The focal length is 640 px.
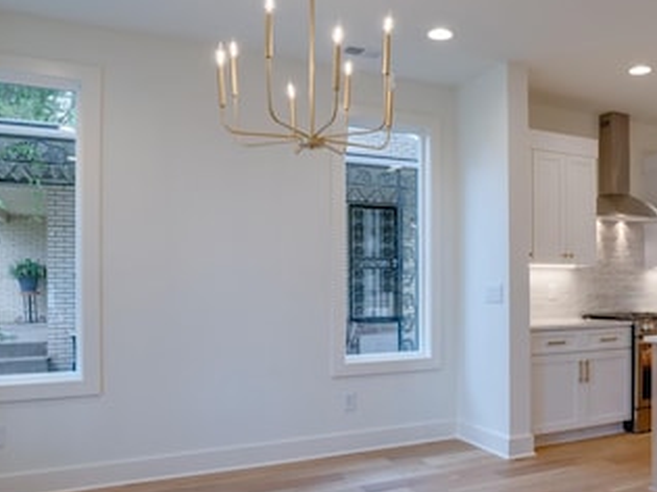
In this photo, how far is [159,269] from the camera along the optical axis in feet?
14.1

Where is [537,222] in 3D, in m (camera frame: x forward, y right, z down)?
(4.89, 1.65, -0.19)

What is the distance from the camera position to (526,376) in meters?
4.41

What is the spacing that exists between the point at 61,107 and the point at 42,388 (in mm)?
1686

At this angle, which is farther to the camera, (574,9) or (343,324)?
(343,324)

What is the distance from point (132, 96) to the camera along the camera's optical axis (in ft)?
14.3

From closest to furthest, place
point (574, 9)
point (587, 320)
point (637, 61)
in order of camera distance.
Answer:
point (574, 9), point (637, 61), point (587, 320)

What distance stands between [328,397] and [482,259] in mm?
1509

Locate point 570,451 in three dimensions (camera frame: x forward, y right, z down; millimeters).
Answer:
(4399, 1781, 1517)

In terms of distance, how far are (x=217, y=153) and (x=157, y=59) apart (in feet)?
2.16

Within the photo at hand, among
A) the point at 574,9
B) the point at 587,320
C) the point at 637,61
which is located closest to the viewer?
the point at 574,9

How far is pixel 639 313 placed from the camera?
5318mm

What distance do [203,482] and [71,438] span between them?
80cm

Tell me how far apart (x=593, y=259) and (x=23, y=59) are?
164 inches

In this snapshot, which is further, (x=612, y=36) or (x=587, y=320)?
(x=587, y=320)

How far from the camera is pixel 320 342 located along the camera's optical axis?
459cm

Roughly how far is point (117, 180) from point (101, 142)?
0.23 m

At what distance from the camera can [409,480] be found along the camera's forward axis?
3.90 metres

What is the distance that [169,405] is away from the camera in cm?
427

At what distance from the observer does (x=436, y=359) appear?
4.88 meters

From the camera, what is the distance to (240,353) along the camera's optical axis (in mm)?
4422

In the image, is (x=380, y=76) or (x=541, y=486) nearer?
(x=541, y=486)

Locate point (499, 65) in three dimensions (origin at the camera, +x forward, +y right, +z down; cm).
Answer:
(454, 123, -127)
